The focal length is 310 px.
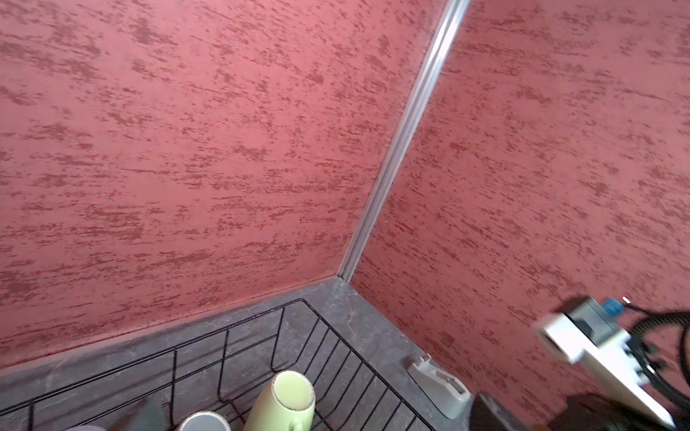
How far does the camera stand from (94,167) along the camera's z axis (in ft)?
1.183

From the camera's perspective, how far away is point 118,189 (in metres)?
0.392

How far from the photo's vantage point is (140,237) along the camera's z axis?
44.6 centimetres

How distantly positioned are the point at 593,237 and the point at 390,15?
1.852 feet

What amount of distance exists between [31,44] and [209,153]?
21.9 cm

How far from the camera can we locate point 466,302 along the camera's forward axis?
79.3cm

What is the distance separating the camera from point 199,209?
1.640ft

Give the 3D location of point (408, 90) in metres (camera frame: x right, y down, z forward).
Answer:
(0.152, -0.287, 0.809)

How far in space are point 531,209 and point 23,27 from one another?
0.835 metres

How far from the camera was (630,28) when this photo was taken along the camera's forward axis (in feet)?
2.045

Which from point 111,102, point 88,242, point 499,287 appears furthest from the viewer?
point 499,287

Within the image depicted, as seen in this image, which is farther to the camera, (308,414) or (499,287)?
(499,287)

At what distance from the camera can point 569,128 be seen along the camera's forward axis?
67.3 cm

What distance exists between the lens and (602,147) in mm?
644

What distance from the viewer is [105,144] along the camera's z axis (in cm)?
35.9

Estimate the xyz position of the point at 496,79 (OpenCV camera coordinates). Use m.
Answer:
(0.331, -0.281, 0.748)

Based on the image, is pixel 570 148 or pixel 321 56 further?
pixel 570 148

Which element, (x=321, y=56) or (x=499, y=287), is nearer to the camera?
(x=321, y=56)

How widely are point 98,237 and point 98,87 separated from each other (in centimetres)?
18.8

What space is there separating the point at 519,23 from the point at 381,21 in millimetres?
316

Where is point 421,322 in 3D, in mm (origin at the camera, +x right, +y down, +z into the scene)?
(205, 276, 863)

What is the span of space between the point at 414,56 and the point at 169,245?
2.147ft

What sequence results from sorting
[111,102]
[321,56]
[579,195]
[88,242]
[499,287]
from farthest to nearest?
[499,287]
[579,195]
[321,56]
[88,242]
[111,102]
